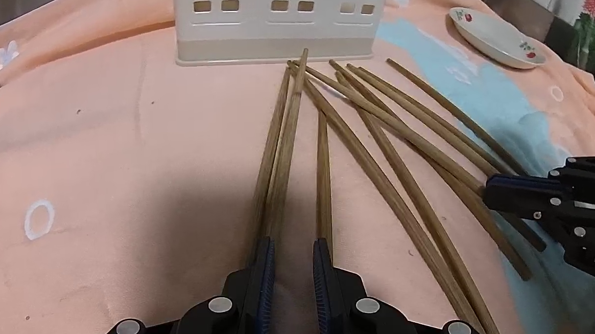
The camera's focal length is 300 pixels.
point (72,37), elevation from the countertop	0.018 m.
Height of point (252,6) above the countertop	0.051 m.
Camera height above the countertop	0.131 m.
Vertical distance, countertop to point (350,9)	0.051 m.
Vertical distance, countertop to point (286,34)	0.025 m.
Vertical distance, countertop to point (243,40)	0.020 m.
